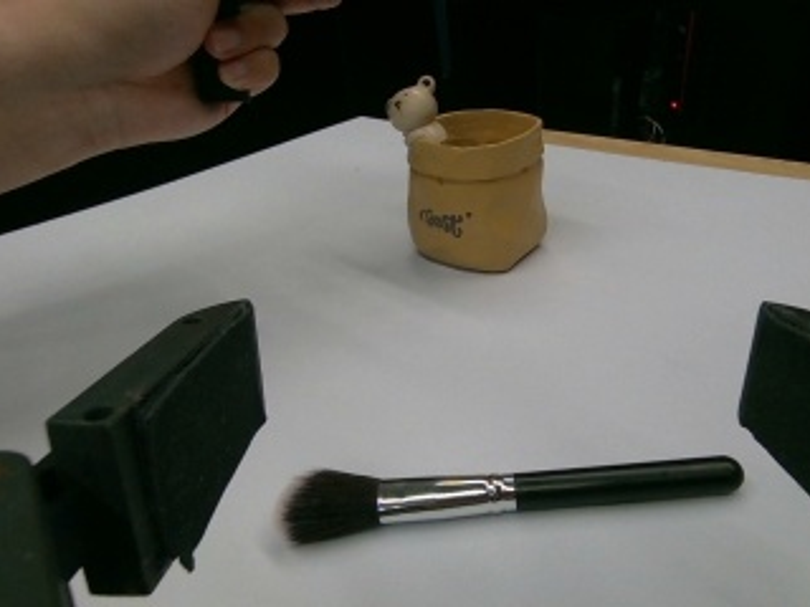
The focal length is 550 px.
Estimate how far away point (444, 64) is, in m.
1.461
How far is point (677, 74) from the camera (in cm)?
184.0
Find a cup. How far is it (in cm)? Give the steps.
Position in the image: (479, 190)
Endpoints: (408, 190), (540, 190)
Apparent span = 540 - 408 = 132 px
Real span ≈ 7.6 cm
Depth = focal length * real span / apparent span = 550 * 7.6 / 132 = 31.7 cm
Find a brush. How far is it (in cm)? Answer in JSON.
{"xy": [512, 491], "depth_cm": 17.9}
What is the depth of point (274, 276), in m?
0.351
